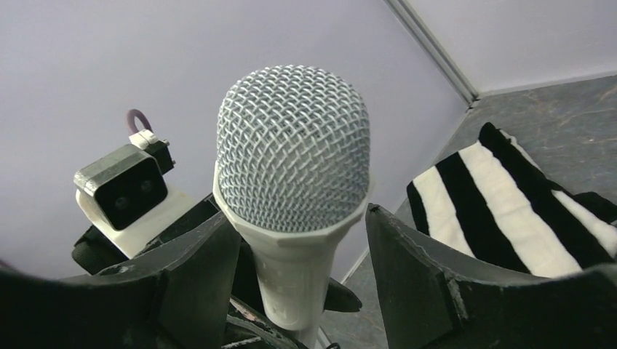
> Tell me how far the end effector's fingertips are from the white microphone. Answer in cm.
7.4 cm
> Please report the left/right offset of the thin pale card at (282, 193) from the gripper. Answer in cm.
thin pale card not found
